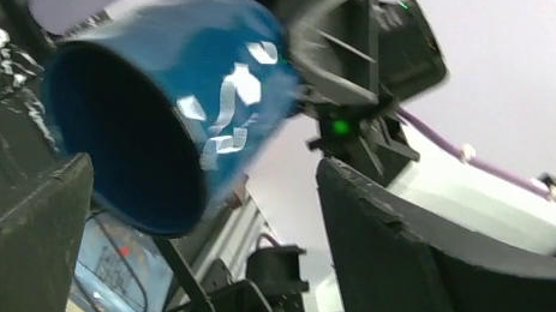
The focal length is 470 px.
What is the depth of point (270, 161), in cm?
85.5
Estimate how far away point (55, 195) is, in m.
0.113
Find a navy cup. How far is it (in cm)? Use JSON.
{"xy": [174, 90], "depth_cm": 15.3}
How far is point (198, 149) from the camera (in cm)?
15.5
